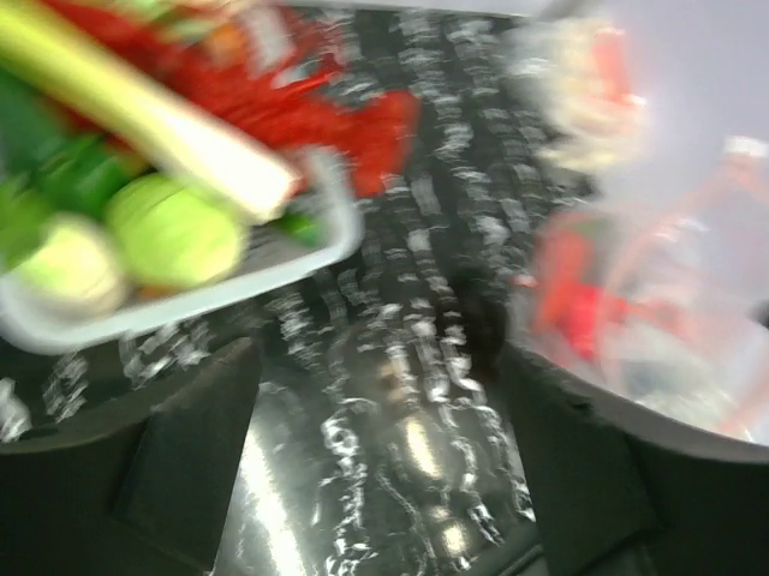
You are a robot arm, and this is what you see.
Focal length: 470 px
### To land on the white basket located at [41, 329], should the leek located at [43, 48] move up or down on screen?
Options: down | up
down

### to avoid bumping into the white basket located at [41, 329], should the gripper go left or right?
Options: right | left
right

### Assuming the gripper does not move, does the leek located at [43, 48] need to slide leftward to line up with it?
Options: Yes | No
No

